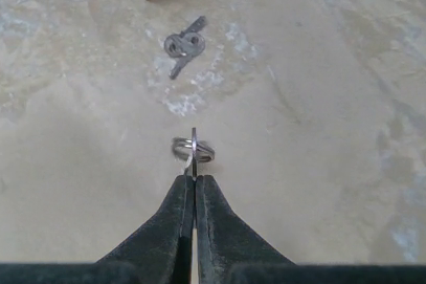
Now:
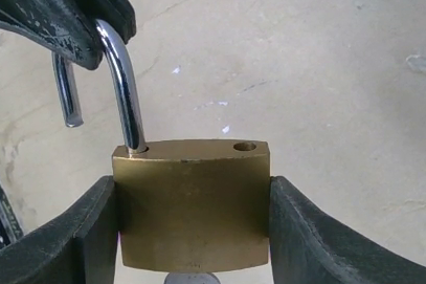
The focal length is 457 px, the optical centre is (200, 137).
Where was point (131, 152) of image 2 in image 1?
moved
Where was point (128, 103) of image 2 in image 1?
moved
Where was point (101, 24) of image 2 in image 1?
moved
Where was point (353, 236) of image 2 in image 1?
on the gripper
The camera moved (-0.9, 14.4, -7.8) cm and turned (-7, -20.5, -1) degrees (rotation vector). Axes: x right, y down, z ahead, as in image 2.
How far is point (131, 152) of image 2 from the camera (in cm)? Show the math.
Same point in image 1: it moved, so can't triangulate
Depth: about 14.1 cm
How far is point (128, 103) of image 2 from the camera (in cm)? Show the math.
Same point in image 1: it moved, so can't triangulate
Depth: about 14.0 cm
